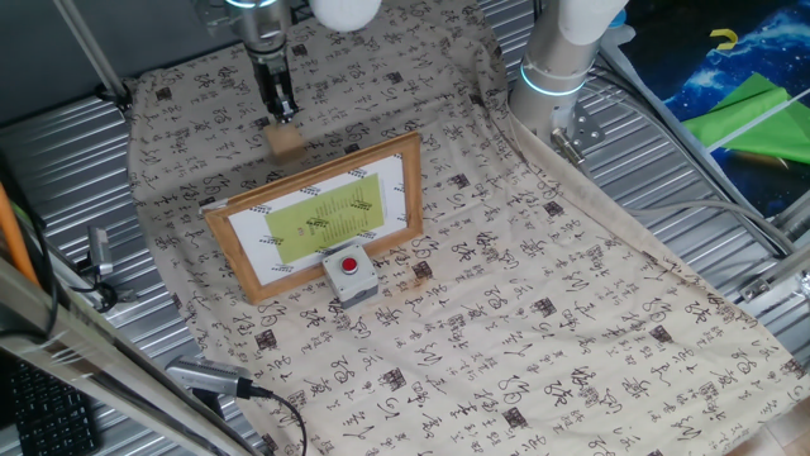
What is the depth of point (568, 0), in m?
0.887
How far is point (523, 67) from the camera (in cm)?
109.3
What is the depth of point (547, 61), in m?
1.022
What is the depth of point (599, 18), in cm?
92.5
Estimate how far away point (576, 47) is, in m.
0.980
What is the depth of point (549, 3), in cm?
94.7
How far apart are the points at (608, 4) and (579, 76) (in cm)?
16.8
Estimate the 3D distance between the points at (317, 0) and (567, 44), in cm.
44.2
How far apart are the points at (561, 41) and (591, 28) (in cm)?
5.2
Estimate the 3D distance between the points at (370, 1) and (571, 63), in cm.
41.0
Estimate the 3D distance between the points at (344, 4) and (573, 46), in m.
0.419
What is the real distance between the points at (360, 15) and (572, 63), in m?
0.417
